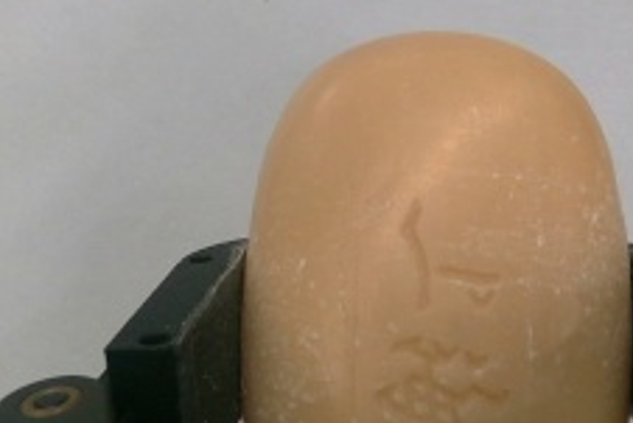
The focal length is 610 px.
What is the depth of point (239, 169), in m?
0.17
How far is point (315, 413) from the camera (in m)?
0.08
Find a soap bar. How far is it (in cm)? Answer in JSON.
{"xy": [438, 287], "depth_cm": 8.1}
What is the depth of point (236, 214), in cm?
17.0
